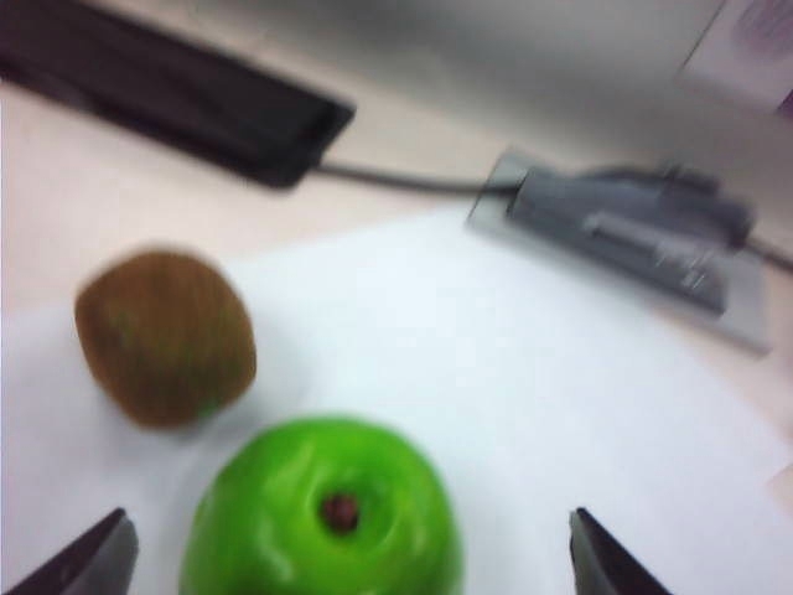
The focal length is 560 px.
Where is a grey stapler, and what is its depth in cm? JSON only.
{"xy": [643, 234], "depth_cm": 32.2}
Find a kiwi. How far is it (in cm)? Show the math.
Location: (164, 334)
Opposite edges: (126, 256), (206, 416)
Apparent size = sqrt((206 - 126)**2 + (416 - 256)**2) = 179 px
Actual size ~ 6.5 cm
Depth = focal length * actual size / apparent size = 560 * 6.5 / 179 = 20.3 cm
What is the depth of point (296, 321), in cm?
25.9
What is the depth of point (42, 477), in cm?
19.2
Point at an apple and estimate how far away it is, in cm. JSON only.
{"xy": [324, 515], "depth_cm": 13.5}
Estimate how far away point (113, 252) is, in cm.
26.3
